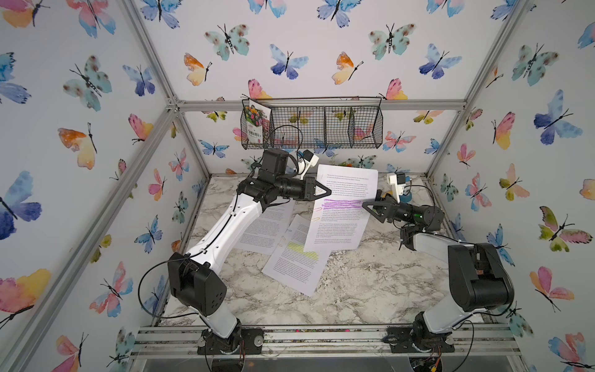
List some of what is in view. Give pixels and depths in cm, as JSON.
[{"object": "seed packet in basket", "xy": [256, 115], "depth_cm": 89.6}]
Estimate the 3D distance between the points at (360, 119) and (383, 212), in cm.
48.3
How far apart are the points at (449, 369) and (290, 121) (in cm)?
102.6
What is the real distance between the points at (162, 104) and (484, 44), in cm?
119.5
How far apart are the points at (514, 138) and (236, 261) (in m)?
1.076
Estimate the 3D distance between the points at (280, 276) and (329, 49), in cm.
84.7
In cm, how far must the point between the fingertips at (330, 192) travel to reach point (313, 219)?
9.6
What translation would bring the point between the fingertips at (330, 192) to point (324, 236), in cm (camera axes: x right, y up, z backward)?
-1.4, -14.3, -5.9
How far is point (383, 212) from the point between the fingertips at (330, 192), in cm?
16.5
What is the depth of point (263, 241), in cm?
98.8
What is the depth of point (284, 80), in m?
0.893
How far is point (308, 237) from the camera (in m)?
0.745
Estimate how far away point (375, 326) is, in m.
0.787
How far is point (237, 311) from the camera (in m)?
0.816
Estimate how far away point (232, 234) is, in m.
0.486
